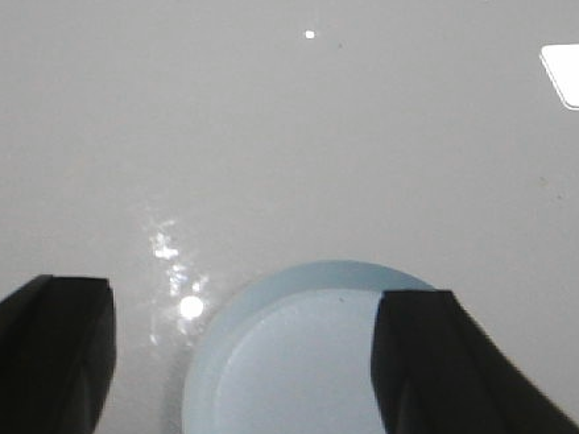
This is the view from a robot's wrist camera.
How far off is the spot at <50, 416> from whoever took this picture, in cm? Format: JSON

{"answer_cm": 8.2}

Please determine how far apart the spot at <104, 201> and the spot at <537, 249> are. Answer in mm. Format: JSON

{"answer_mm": 304}

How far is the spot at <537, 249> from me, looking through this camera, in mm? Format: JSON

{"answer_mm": 452}

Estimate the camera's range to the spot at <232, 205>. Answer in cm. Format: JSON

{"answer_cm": 46.8}

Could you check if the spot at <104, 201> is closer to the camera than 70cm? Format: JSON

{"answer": true}

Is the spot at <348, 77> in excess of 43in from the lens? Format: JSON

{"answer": false}

